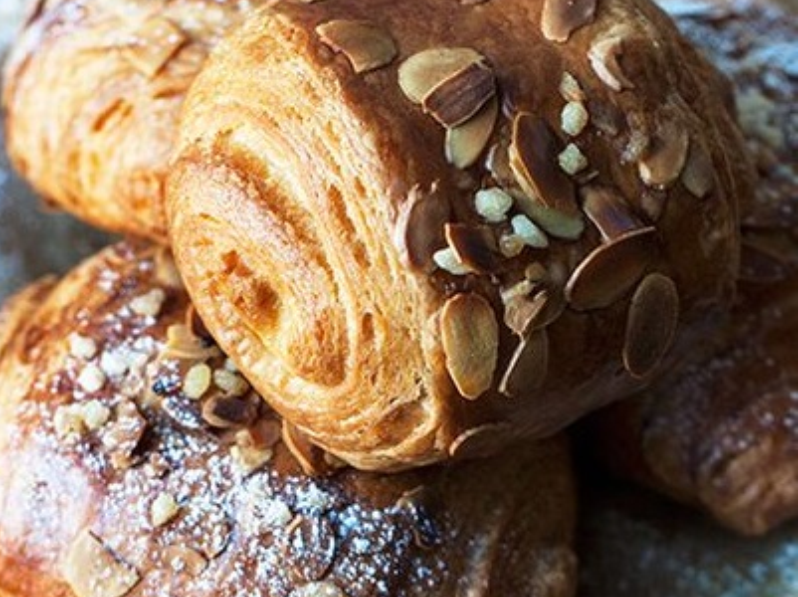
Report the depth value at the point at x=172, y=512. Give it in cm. 37.8 centimetres
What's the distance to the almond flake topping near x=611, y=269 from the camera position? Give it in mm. 348 millimetres
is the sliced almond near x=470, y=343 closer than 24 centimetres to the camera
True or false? false
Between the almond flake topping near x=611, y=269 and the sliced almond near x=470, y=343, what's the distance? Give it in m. 0.025 metres
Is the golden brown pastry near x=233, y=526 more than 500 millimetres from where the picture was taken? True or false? false
